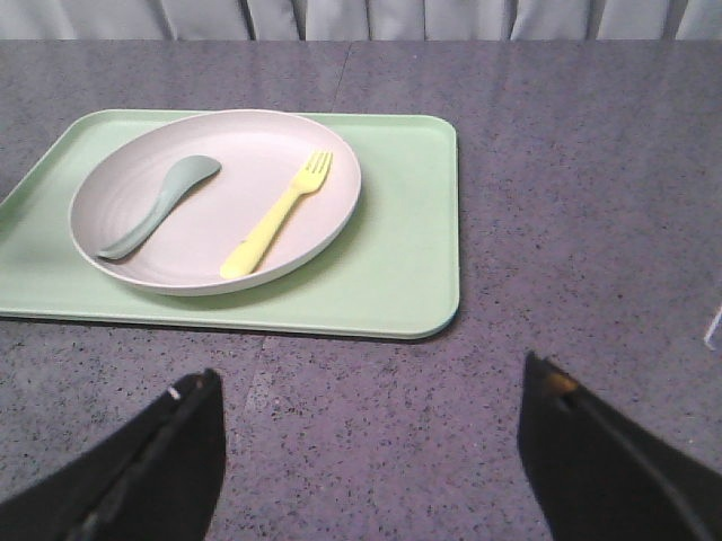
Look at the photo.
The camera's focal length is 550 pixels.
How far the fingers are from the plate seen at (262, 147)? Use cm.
Approx. 42.9 centimetres
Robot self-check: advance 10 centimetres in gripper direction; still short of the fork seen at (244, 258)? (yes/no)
Yes
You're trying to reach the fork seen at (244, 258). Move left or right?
Left
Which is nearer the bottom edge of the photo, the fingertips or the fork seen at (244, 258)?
The fingertips
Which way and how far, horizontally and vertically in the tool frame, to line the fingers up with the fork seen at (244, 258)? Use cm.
Left 8.8 centimetres / down 7.2 centimetres
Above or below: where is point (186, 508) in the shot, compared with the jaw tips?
Below
